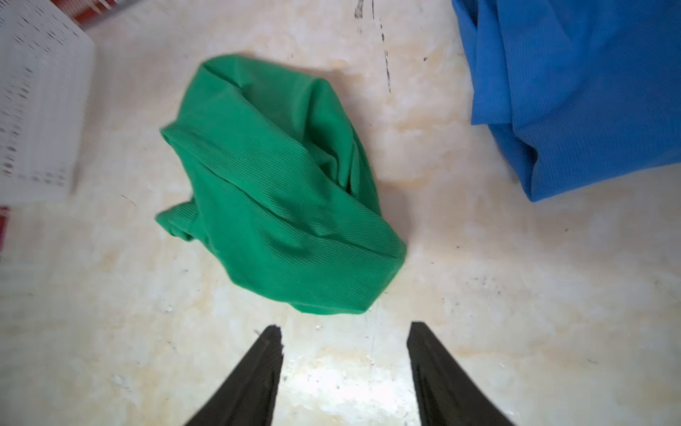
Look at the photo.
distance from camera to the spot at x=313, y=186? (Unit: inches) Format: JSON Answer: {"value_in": 7.0}
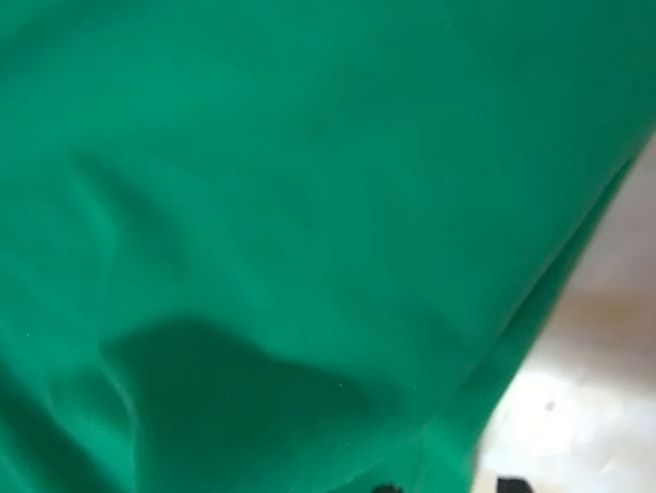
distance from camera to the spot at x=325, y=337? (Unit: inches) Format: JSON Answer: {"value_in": 5.5}
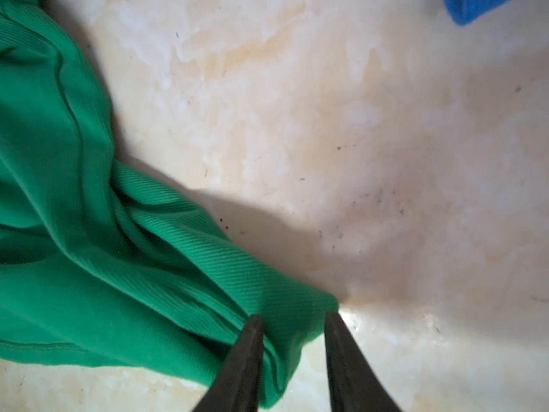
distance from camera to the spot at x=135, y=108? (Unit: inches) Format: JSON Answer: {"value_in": 5.9}
